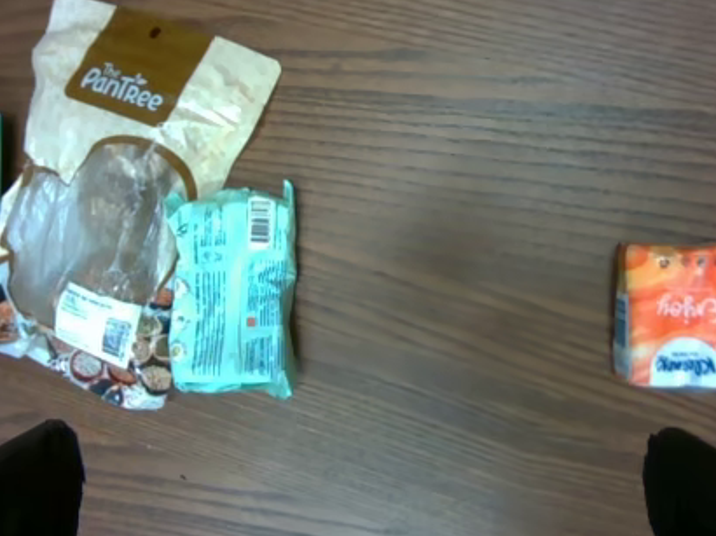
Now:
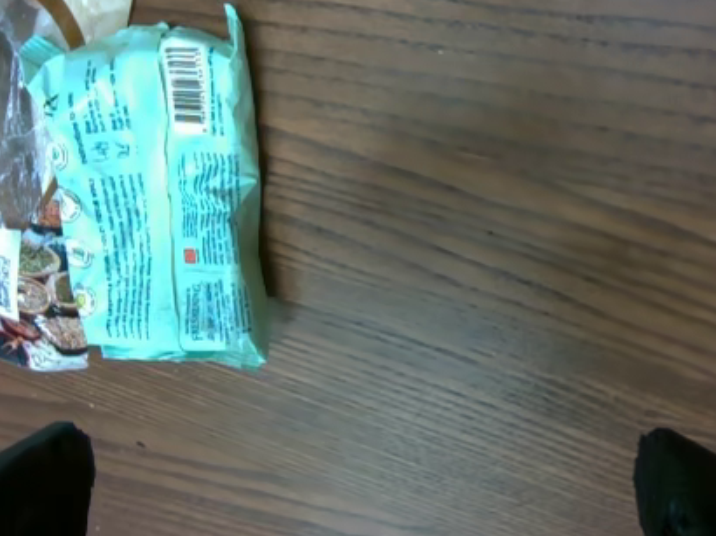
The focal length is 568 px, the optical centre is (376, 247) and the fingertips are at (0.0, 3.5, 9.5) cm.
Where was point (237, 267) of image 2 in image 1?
[281, 327]
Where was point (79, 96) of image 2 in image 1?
[200, 225]
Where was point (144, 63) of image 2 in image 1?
[238, 209]
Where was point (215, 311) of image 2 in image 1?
[265, 356]
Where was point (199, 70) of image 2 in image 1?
[269, 214]
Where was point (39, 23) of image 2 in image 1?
[175, 186]
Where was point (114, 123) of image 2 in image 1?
[216, 241]
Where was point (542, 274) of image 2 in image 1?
[461, 334]
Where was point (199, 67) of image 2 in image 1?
[269, 212]
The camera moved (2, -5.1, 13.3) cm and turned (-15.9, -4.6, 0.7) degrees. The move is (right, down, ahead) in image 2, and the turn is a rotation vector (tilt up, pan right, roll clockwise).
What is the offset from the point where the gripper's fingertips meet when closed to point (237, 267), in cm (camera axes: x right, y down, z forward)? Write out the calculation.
In image 1: (281, 327)
Lens distortion: small
Without the rotation = (281, 327) rotated by (15.9, 4.6, -0.7) degrees = (328, 169)
Parallax in y = 169 - 267 = -98 px
Pixels from centre = 169 - 247 = -78 px
Depth = (focal length · move down - pixels from centre · move ahead) / parallax = (568 · (-5.1) - (-78) · 13.3) / (-98) = (-2896.8 - (-1037.4)) / (-98) = -1859.4 / (-98) = 19.0 cm
Right of the camera = (x - centre x) · depth / focal length = (237 - 376) · 19.0 / 568 = -4.6 cm
Down from the camera = (y - centre y) · depth / focal length = (267 - 247) · 19.0 / 568 = 0.7 cm
From the fingertips = (right, down, depth) - fingertips = (-4.6, 0.7, 19.0) - (0.0, 3.5, 9.5) = (-4.6, -2.8, 9.5) cm
Between the fingers? no
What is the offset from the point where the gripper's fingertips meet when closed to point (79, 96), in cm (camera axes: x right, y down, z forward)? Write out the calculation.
In image 1: (200, 225)
Lens distortion: small
Without the rotation = (200, 225) rotated by (15.9, 4.6, -0.7) degrees = (240, 65)
Parallax in x = 240 - 79 = 161 px
Pixels from centre = 240 - 376 = -136 px
Depth = (focal length · move right - pixels from centre · move ahead) / parallax = (568 · 2 - (-136) · 13.3) / 161 = (1136 - (-1808.8)) / 161 = 2944.8 / 161 = 18.3 cm
Right of the camera = (x - centre x) · depth / focal length = (79 - 376) · 18.3 / 568 = -9.6 cm
Down from the camera = (y - centre y) · depth / focal length = (96 - 247) · 18.3 / 568 = -4.9 cm
From the fingertips = (right, down, depth) - fingertips = (-9.6, -4.9, 18.3) - (0.0, 3.5, 9.5) = (-9.6, -8.4, 8.8) cm
Between the fingers? no
